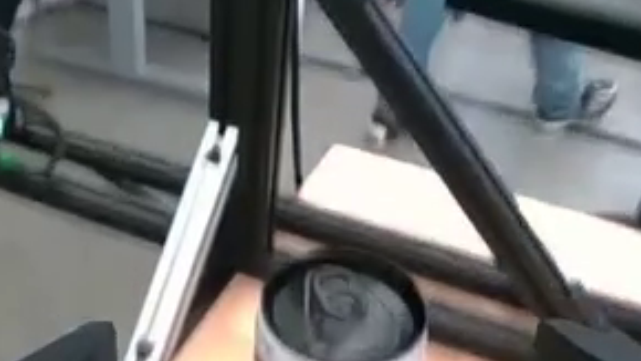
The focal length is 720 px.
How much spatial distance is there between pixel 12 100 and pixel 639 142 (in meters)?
2.324

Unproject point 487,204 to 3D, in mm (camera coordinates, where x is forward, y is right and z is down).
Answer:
(378, 86, 13)

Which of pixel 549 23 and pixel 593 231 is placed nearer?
pixel 593 231

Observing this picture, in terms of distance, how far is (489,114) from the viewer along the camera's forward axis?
8.350 feet

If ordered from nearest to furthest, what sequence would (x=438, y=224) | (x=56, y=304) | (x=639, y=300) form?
1. (x=639, y=300)
2. (x=438, y=224)
3. (x=56, y=304)

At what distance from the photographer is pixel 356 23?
355mm

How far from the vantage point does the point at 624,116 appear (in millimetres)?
2620

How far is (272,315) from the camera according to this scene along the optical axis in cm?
23.2

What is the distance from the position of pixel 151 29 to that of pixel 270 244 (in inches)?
101.48

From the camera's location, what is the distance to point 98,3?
120.43 inches

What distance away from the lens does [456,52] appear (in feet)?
9.749

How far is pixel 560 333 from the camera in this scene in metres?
0.101

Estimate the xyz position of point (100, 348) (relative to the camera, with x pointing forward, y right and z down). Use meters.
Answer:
(0.093, -0.030, 0.023)

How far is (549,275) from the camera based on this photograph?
391mm

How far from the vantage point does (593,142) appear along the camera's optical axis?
8.015 feet

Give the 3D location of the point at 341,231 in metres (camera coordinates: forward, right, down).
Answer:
(0.490, 0.013, 0.035)

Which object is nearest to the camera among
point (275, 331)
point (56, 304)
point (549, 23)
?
point (275, 331)

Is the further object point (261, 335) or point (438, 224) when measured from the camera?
point (438, 224)

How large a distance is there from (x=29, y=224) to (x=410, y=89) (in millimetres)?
1637

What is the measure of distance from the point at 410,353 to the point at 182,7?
10.046 feet

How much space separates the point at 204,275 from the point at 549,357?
34.7 cm

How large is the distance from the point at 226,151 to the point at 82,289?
1.322 meters

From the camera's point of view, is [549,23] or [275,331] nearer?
[275,331]
